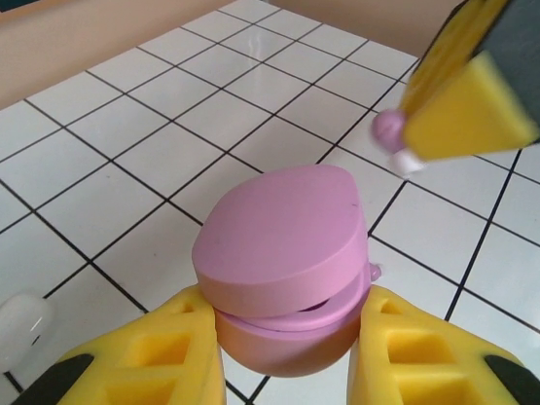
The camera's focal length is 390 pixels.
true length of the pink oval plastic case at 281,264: 50 mm
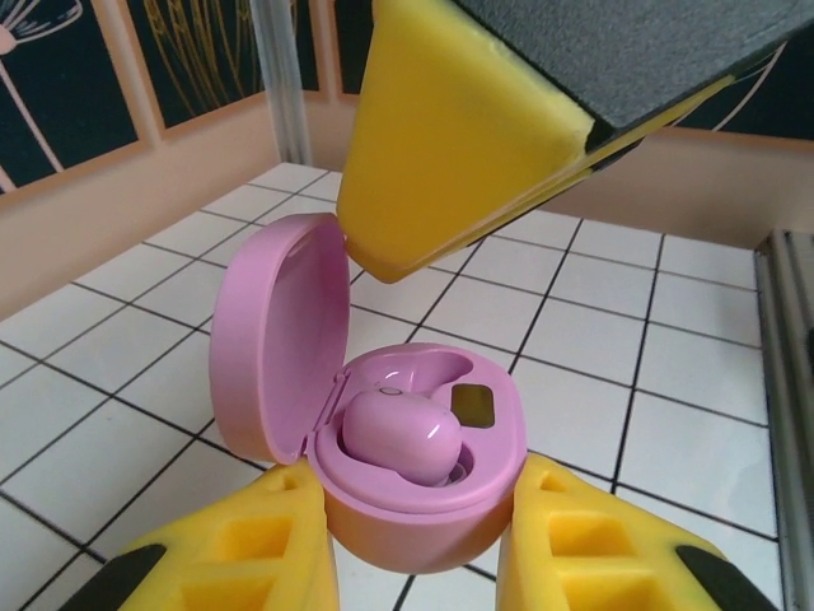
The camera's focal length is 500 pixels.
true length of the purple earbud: 20 mm
